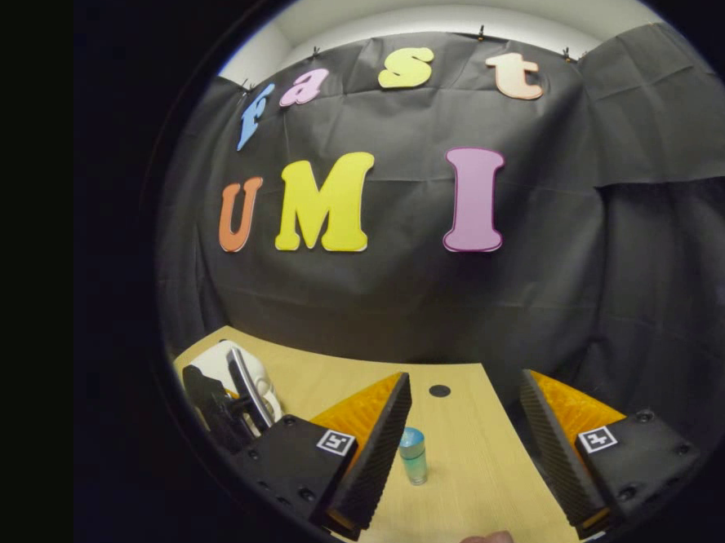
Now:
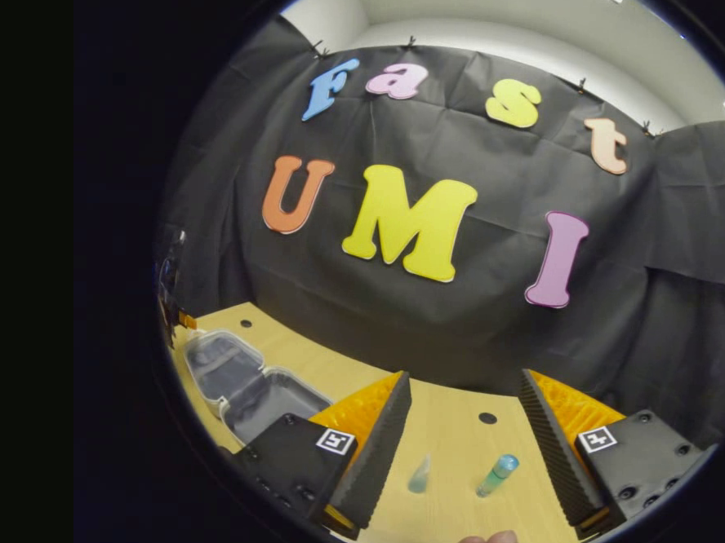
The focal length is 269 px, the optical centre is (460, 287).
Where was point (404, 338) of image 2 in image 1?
[335, 322]
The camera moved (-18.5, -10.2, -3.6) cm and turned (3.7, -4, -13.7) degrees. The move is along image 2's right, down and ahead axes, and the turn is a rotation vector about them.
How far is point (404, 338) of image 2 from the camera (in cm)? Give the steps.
Match in image 1: (335, 322)
Lens distortion: too large to triangulate
Estimated depth ≈ 82.3 cm
